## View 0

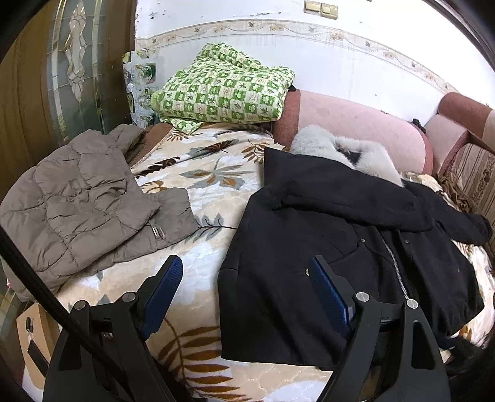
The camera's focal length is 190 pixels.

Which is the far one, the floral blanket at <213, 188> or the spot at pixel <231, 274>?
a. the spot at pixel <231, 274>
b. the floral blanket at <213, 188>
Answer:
b.
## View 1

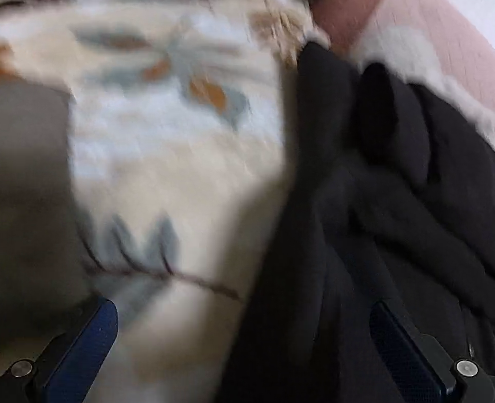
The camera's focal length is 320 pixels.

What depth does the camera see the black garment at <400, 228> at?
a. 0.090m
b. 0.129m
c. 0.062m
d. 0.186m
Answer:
d.
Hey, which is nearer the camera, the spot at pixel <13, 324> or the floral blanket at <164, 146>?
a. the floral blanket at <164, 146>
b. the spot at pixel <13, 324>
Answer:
b.
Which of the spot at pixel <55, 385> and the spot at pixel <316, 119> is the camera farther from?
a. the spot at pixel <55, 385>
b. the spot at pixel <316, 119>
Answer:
b.
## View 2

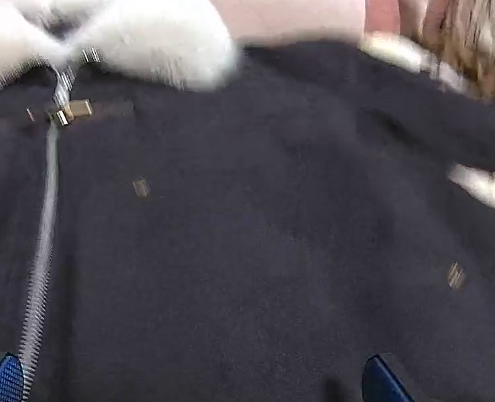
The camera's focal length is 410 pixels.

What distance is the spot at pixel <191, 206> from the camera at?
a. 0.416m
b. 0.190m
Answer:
b.
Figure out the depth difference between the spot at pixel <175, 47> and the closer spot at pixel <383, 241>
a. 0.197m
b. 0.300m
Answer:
a.
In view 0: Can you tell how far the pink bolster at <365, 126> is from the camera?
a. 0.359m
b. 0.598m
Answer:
b.
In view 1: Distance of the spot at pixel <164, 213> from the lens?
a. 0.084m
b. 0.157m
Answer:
b.
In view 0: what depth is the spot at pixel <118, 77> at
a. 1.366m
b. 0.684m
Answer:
b.
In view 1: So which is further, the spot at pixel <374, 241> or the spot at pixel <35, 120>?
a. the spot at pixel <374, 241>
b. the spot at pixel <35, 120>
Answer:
a.
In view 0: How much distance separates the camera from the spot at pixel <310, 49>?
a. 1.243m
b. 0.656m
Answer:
b.
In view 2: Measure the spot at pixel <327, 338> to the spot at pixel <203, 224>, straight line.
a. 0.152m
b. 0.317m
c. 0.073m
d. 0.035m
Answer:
c.
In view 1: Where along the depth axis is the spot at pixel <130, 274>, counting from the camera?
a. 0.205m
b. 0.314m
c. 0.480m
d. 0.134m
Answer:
d.
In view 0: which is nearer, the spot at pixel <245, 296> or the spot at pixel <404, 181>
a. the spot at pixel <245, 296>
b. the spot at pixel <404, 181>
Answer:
a.
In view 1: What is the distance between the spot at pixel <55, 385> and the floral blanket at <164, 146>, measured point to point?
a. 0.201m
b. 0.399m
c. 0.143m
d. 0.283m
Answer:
c.
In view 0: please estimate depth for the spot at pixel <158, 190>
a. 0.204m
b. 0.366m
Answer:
b.
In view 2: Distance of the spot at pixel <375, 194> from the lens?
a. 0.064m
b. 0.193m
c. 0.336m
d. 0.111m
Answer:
b.
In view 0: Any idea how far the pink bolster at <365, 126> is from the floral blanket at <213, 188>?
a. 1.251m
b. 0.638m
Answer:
b.
